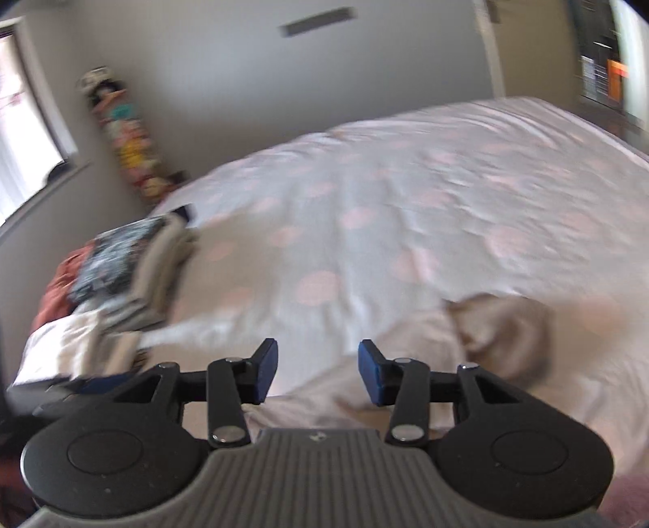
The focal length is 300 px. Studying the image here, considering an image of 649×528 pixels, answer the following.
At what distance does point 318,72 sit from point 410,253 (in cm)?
166.7

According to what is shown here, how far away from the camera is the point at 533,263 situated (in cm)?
34.8

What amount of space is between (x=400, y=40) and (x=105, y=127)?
206.8 centimetres

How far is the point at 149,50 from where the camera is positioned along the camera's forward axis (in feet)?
4.645

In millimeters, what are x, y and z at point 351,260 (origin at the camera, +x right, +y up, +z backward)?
(53, 22, -488)

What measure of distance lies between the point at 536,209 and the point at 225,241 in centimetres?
65.3

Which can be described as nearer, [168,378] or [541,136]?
[168,378]

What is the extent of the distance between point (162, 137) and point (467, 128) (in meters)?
2.024

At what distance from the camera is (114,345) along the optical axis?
44.5 centimetres

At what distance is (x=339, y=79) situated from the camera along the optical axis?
160.6cm

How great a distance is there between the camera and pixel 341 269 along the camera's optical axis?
48.0cm

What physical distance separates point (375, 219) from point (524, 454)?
52.9 centimetres

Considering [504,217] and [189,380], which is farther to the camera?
[504,217]

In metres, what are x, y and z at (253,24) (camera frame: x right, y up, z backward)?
(-0.404, 1.541, -1.379)

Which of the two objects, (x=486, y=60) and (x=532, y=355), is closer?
(x=532, y=355)

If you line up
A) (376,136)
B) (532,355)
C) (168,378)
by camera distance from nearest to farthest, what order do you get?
(168,378)
(532,355)
(376,136)

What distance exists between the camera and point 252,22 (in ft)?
4.484

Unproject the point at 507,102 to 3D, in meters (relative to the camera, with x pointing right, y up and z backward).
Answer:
(0.721, 0.653, -0.859)

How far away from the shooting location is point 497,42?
1152 millimetres

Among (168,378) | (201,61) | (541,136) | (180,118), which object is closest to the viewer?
(168,378)

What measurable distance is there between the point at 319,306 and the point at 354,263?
9.4 cm

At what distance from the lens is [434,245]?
1.465ft

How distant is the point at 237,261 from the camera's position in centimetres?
60.2
